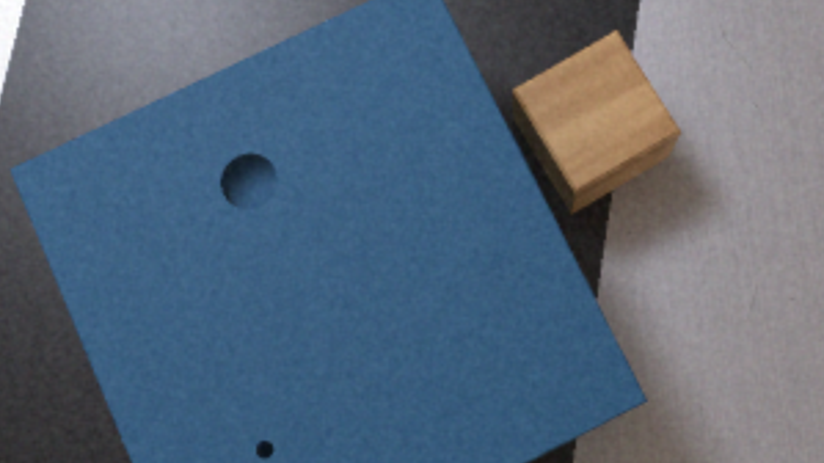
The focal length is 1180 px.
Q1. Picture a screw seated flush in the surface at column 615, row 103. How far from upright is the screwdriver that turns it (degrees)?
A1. 0 deg

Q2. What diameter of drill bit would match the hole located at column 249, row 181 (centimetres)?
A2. 1.6 centimeters

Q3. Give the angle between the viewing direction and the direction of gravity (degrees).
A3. 10 deg

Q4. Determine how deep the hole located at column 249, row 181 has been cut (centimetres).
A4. 0.8 centimeters

